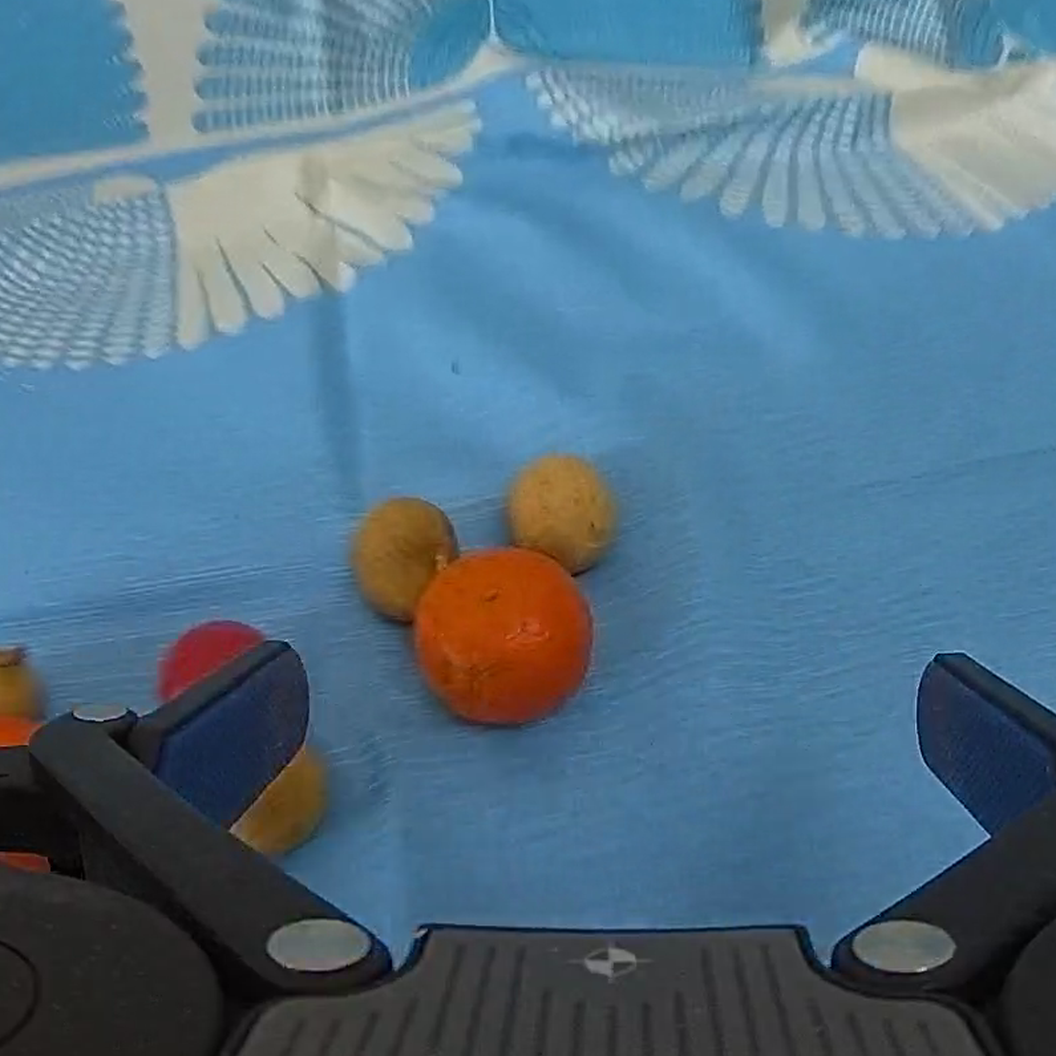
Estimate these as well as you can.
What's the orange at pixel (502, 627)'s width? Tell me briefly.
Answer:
The width across the orange at pixel (502, 627) works out to 37 mm.
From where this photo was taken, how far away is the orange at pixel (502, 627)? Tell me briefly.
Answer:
The range from the camera to the orange at pixel (502, 627) is 195 mm.
